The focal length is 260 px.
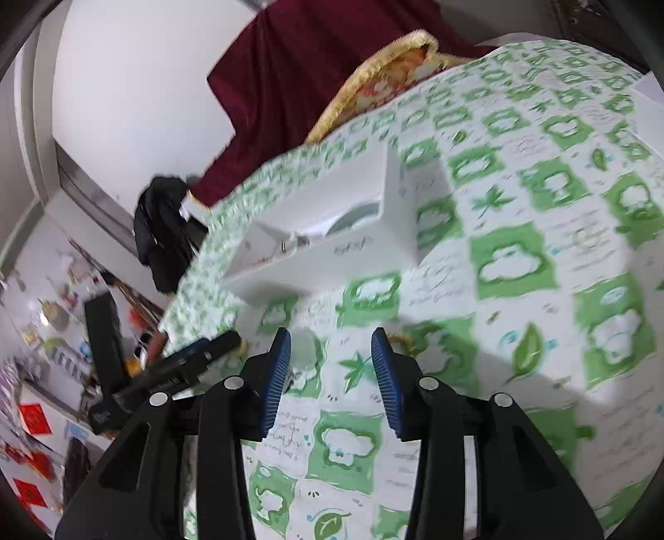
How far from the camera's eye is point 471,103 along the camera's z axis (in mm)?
207

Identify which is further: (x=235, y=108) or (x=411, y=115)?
(x=235, y=108)

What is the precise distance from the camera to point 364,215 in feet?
0.714

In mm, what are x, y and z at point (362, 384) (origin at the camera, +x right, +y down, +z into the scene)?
(18, 62, 130)

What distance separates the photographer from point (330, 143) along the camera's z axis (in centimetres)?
41.6

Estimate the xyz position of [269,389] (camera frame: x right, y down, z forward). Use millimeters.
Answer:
(-20, 38, 75)

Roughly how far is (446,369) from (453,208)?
107 mm

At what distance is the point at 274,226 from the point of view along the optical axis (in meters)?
0.294

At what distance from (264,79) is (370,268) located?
0.445m

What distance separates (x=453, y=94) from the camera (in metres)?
0.245

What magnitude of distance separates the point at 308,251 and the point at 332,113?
1.286 feet

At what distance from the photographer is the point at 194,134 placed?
2.716 ft

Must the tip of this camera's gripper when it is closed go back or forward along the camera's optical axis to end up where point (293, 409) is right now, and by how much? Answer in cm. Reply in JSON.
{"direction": "forward", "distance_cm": 2.0}

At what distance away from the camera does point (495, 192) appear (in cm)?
13.6

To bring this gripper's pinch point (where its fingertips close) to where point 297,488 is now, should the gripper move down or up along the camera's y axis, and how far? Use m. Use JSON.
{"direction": "down", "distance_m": 0.089}

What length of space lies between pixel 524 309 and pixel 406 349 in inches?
2.55

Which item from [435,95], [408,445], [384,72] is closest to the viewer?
[408,445]

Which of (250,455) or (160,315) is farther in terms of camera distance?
(160,315)

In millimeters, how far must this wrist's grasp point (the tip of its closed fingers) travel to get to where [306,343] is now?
54

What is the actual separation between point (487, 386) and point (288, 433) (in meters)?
0.121

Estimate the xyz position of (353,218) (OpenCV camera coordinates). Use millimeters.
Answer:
(21, -48, 224)

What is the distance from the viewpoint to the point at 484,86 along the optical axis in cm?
21.2

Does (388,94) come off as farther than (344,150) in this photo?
Yes

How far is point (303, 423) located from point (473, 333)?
111 mm

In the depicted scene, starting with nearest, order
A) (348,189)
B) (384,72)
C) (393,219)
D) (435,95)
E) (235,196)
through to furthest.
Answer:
(393,219) < (348,189) < (435,95) < (384,72) < (235,196)

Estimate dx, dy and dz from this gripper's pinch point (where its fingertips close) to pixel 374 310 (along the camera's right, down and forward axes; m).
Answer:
(0.027, -0.013, 0.027)

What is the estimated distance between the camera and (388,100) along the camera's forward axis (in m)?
0.396
